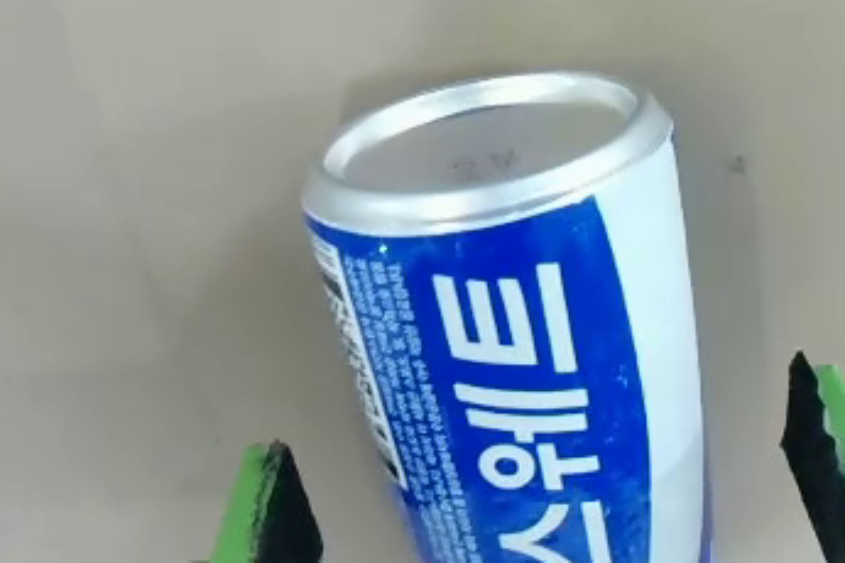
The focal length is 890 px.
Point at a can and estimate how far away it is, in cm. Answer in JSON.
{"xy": [498, 228], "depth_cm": 10.0}
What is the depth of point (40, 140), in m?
0.145
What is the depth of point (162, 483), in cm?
17.1
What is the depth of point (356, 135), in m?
0.129
